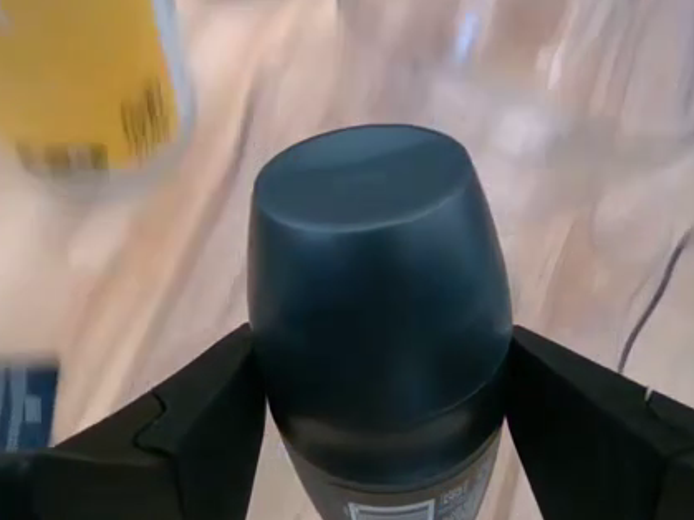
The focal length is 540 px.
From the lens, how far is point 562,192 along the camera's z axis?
0.330m

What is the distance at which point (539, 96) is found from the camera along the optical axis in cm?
34.9

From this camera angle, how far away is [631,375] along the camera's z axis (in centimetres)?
30.1

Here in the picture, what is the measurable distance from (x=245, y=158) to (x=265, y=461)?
0.534ft

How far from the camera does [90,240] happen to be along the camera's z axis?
0.906 feet

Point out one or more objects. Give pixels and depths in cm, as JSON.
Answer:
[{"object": "grey oval stick", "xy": [380, 315], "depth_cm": 7.5}]

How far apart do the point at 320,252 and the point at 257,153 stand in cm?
24.5

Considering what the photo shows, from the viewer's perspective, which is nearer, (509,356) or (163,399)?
(163,399)

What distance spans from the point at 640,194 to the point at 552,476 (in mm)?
305

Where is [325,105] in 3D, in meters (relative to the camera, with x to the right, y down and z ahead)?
(-0.013, -0.093, 0.323)

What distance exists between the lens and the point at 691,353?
310 millimetres

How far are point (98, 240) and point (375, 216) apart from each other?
0.801ft

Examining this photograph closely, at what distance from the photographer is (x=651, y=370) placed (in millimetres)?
303

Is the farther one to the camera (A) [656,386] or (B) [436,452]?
(A) [656,386]

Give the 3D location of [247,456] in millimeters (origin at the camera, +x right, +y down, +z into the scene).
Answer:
(-17, 33, 89)

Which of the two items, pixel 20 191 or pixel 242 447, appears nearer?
pixel 242 447

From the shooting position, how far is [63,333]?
260 mm

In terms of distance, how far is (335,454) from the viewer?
0.086m
